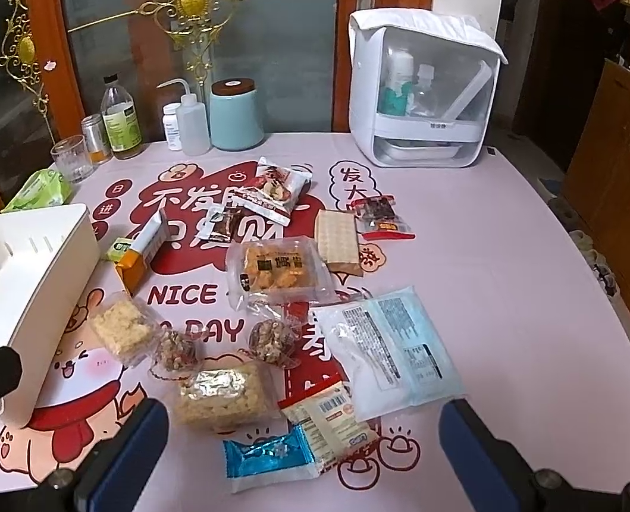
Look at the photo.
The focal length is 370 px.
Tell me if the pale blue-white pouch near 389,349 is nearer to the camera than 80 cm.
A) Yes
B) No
A) Yes
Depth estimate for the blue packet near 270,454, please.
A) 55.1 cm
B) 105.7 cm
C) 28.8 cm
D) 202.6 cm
C) 28.8 cm
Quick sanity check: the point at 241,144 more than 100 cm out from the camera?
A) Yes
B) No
B) No
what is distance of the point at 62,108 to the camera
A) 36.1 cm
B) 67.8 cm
B) 67.8 cm
